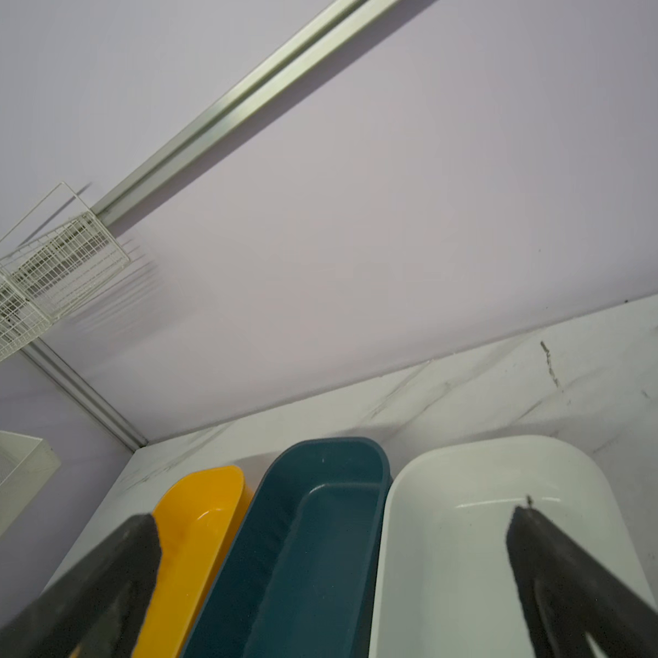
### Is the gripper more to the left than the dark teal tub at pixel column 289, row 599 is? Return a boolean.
False

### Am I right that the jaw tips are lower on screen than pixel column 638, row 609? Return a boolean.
False

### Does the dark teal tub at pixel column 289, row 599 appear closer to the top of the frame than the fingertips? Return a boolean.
False

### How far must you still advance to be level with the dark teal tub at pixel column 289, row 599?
15.0 centimeters

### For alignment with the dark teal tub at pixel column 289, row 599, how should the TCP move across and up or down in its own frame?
Left by 3.7 centimeters, then down by 31.3 centimeters

